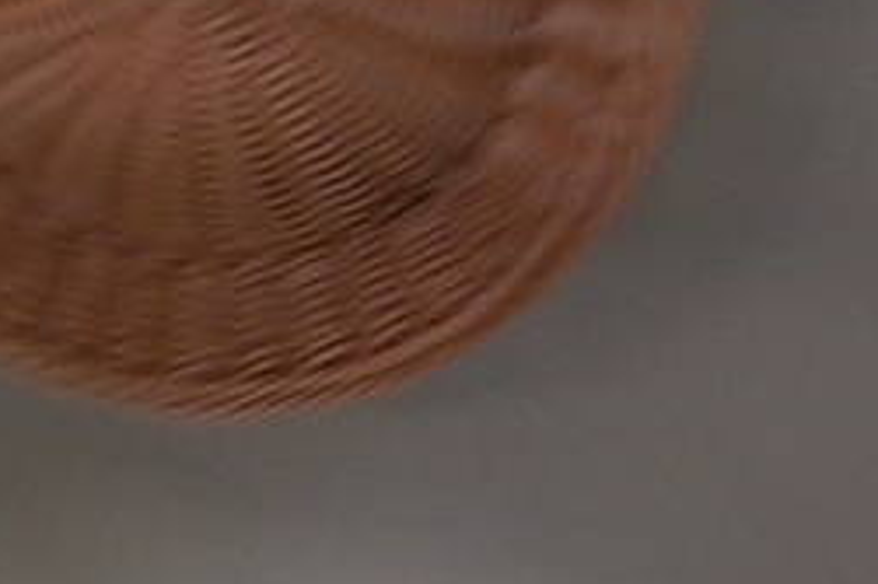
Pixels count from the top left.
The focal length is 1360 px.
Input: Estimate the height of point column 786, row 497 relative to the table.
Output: 0.0cm.
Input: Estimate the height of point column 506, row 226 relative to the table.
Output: 4.0cm.
